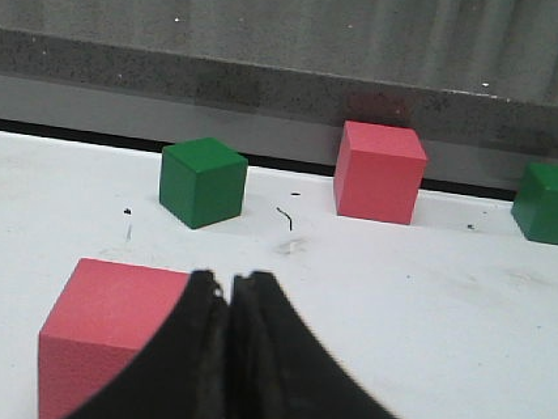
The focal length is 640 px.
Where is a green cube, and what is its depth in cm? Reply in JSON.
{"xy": [204, 173], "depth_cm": 46.0}
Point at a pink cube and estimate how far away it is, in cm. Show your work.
Pixel: (382, 161)
Edges: (374, 218), (386, 126)
Span in the image = √((386 − 374)² + (218 − 126)²) = 93 px
Real span ≈ 7.8 cm
Distance = focal length × real span ÷ span in the image = 640 × 7.8 ÷ 93 = 53.7 cm
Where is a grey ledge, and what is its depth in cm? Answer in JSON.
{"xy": [273, 50], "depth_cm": 59.2}
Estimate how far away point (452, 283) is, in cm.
45.5
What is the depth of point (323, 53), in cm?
60.3
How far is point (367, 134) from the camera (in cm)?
52.4
